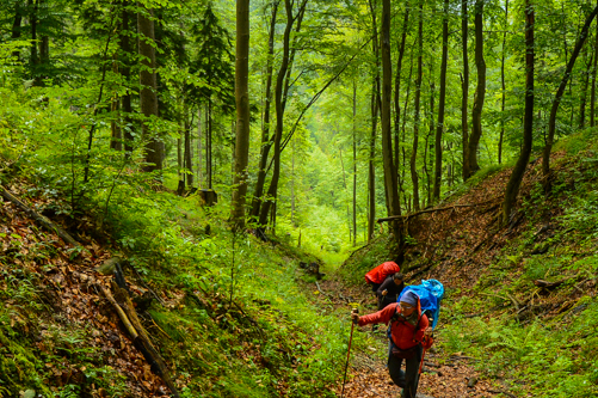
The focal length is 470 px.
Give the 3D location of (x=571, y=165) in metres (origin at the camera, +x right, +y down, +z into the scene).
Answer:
(8.42, -1.01, 14.24)

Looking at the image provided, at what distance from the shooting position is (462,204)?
17183mm

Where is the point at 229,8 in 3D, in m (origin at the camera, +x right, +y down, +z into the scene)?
(-4.01, -11.06, 29.01)

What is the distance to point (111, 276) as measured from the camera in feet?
20.0

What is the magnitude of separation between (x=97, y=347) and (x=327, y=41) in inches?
714

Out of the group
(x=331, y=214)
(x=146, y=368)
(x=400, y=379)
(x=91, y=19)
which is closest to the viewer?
(x=146, y=368)

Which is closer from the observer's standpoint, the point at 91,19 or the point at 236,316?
the point at 236,316

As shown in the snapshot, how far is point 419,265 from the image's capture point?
16673 mm

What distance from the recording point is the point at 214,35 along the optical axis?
795 inches

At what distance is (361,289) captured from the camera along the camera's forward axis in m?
18.1

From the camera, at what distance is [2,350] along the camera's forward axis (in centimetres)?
421

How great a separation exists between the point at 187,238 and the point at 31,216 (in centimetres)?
328

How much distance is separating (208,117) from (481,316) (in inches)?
743

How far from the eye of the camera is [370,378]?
884 cm

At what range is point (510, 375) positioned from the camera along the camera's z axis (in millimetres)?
8130

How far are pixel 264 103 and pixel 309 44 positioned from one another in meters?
7.12

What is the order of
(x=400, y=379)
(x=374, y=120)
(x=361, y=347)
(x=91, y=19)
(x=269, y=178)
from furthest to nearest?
(x=269, y=178) > (x=374, y=120) > (x=91, y=19) > (x=361, y=347) > (x=400, y=379)

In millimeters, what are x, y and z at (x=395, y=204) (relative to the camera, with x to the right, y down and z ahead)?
(3625, 259, 17344)

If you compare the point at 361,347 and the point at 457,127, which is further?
the point at 457,127

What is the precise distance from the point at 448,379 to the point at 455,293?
5523mm

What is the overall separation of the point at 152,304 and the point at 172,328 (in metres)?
0.44

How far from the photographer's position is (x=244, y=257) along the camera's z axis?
9.92 m

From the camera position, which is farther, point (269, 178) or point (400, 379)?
point (269, 178)
